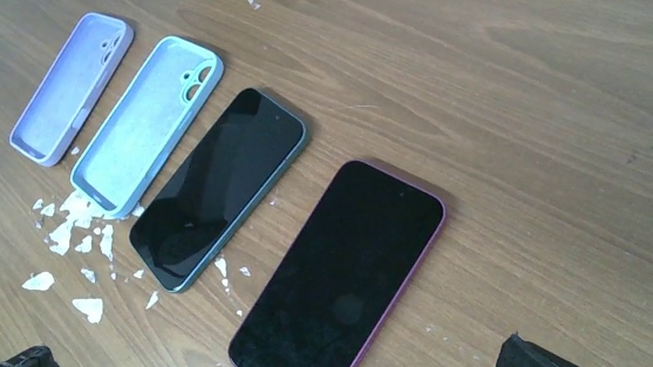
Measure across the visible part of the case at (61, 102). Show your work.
Physical span ≈ 15.4 cm
Edges: (28, 157), (114, 17)
Apparent span = √((114 − 28)² + (157 − 17)²) = 164 px
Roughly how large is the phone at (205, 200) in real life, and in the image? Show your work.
Physical span ≈ 14.5 cm
Edges: (150, 268), (282, 107)
Apparent span = √((282 − 150)² + (268 − 107)²) = 208 px
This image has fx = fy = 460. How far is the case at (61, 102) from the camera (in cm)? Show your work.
Depth = focal length × physical span ÷ apparent span = 460 × 15.4 ÷ 164 = 43.2 cm
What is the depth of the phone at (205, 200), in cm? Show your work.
Depth = focal length × physical span ÷ apparent span = 460 × 14.5 ÷ 208 = 32.1 cm
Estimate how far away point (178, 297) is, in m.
0.32
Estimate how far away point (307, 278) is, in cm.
27.0
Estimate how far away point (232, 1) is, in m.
0.38
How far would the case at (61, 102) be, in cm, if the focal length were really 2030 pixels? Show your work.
Depth = focal length × physical span ÷ apparent span = 2030 × 15.4 ÷ 164 = 190.6 cm
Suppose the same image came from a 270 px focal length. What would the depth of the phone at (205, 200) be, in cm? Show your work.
Depth = focal length × physical span ÷ apparent span = 270 × 14.5 ÷ 208 = 18.8 cm
